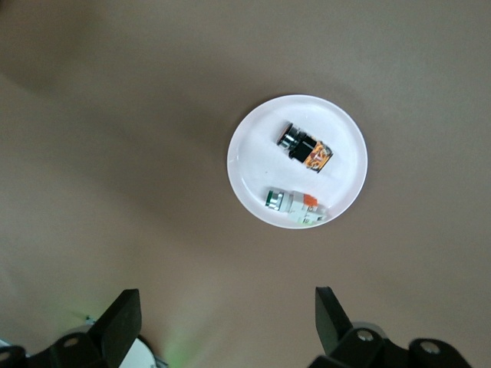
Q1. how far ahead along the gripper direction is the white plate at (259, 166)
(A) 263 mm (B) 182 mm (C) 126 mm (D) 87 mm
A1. A

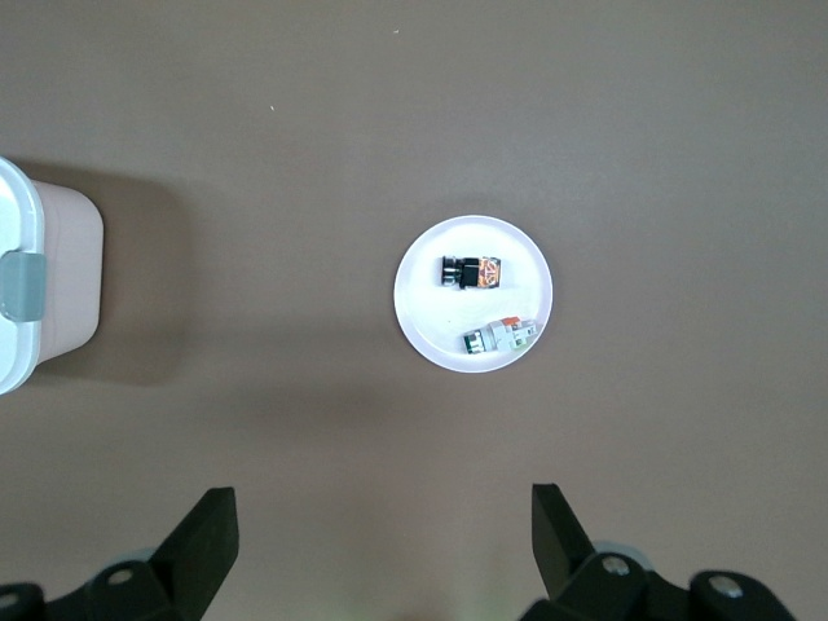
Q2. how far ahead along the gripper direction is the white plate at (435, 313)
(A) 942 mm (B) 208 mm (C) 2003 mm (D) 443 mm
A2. D

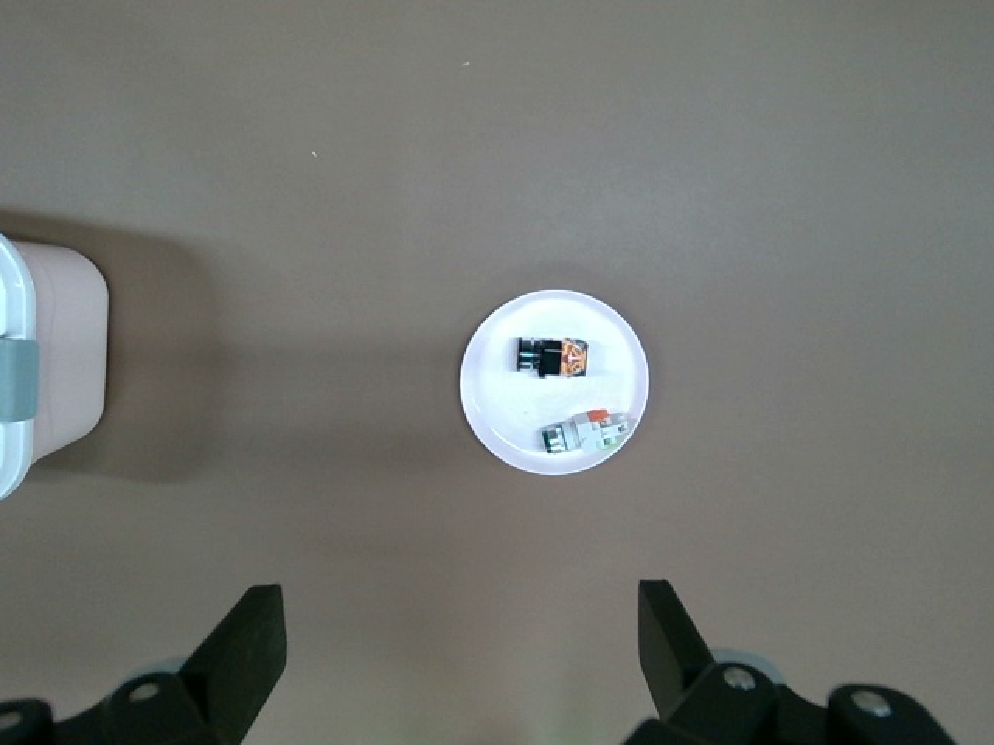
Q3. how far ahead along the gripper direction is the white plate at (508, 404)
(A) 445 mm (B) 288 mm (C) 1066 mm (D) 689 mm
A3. A

